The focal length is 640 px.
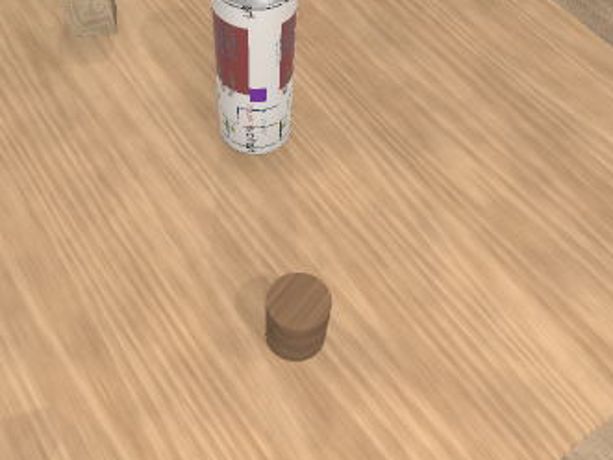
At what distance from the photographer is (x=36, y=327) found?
394 millimetres

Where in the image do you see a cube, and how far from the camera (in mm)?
(89, 2), 526 mm

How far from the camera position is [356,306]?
417 mm

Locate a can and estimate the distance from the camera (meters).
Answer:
(254,47), 0.403 meters

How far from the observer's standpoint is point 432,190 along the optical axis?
0.478m

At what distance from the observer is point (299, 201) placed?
18.29 inches

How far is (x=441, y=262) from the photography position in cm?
44.2

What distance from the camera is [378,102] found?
52.7 cm

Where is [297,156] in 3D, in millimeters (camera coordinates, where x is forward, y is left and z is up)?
(489, 7, 54)

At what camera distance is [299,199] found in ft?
1.527

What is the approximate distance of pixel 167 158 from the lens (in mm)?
480

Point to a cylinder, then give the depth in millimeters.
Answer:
(297, 316), 361 millimeters
